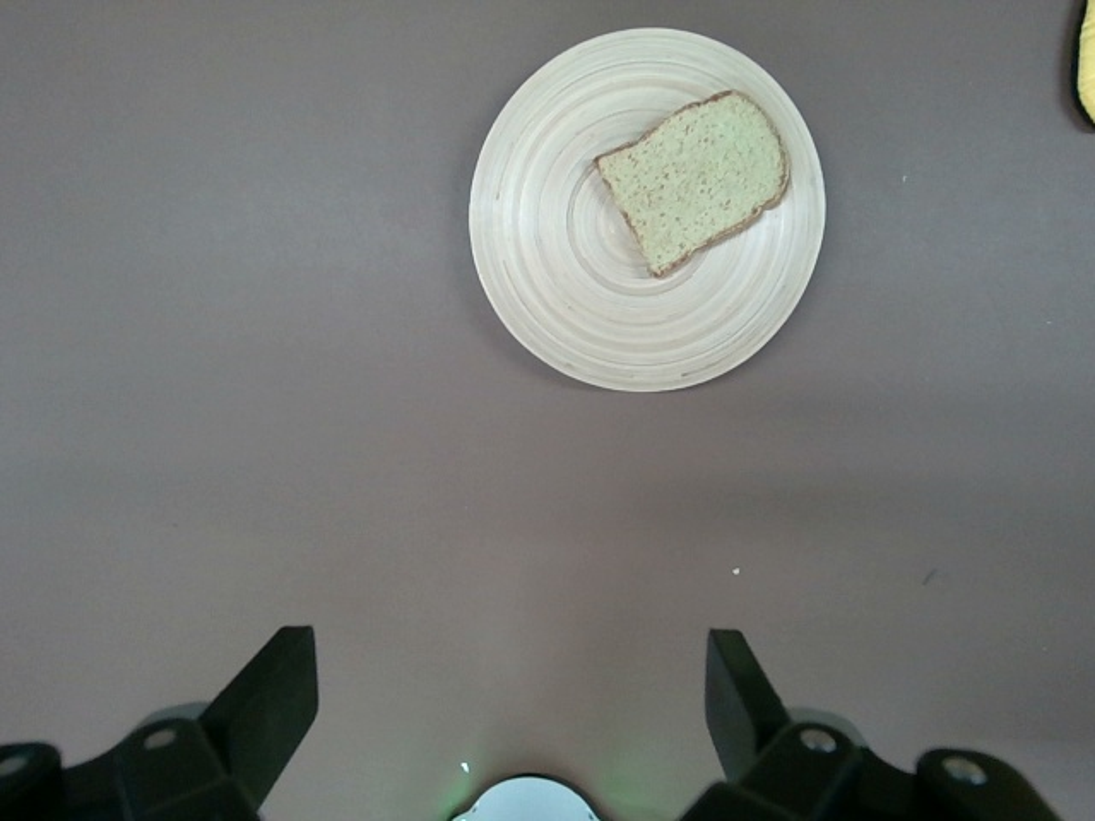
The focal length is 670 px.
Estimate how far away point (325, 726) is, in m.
0.71
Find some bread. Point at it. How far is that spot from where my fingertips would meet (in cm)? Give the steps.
Where the fingertips would meet: at (511, 668), depth ≈ 16.4 cm
Bread: at (705, 171), depth ≈ 56.4 cm
Ahead = object depth - fingertip depth = 56.4 - 16.4 = 40.0 cm
Right of the fingertips ≈ 14.1 cm
Down from the fingertips ≈ -27.2 cm
Straight-line distance = sqrt(ahead^2 + right^2 + down^2) = sqrt(40.0^2 + 14.1^2 + (-27.2)^2) = 50.4 cm
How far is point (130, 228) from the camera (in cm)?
62.6
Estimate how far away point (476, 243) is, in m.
0.60
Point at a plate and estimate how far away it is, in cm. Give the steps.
Location: (565, 277)
Edge pixels: (590, 381), (704, 37)
Apparent size = sqrt((704 - 590)^2 + (381 - 37)^2) = 362 px
Actual size ≈ 30.8 cm
Depth = focal length * actual size / apparent size = 670 * 30.8 / 362 = 57.0 cm
